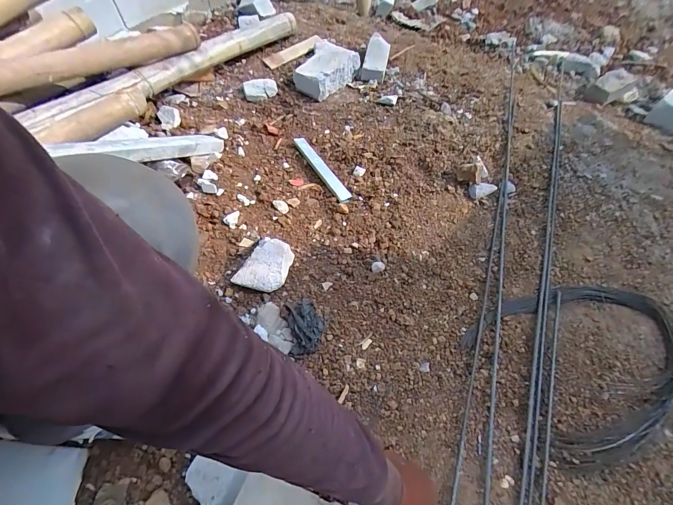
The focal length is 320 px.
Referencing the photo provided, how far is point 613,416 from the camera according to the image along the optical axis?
1.795 feet

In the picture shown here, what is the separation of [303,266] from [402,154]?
43.0 cm

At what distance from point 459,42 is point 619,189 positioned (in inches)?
31.02

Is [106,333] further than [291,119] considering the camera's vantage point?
No

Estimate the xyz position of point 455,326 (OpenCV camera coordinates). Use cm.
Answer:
(23.2, 14.5, 62.7)

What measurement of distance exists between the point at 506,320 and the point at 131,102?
100.5 cm

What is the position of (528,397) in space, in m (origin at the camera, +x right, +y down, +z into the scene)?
(0.340, 0.255, 0.568)

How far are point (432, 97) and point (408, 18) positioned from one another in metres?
0.448

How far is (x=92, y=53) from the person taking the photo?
820 millimetres

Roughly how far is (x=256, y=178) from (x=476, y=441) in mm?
738

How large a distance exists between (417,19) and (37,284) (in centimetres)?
149.9

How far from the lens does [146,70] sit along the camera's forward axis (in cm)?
87.4

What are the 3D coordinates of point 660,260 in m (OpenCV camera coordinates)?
(0.722, 0.018, 0.716)

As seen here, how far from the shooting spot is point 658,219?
0.780 metres

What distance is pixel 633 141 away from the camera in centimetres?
94.5

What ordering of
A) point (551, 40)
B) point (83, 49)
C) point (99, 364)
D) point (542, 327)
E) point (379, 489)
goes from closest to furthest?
point (99, 364) < point (379, 489) < point (542, 327) < point (83, 49) < point (551, 40)

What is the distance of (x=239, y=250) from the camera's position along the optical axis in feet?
2.352

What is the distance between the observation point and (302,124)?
97.4 cm

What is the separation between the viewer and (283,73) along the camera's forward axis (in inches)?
44.73

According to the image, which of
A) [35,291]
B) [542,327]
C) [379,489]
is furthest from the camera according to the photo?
[542,327]

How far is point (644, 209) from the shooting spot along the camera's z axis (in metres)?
0.797

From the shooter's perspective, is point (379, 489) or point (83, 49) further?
point (83, 49)
